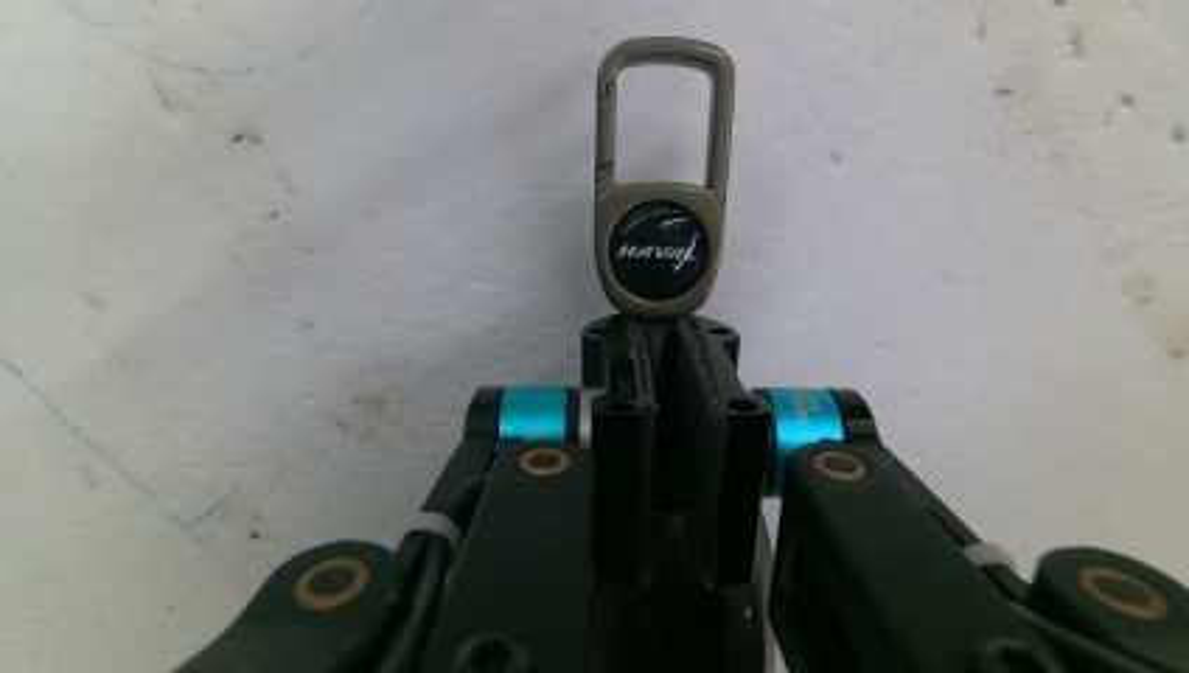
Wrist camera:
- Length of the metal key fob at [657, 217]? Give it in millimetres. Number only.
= 39
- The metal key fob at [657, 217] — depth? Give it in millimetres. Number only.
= 81
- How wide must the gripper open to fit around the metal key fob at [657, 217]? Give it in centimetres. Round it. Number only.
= 2
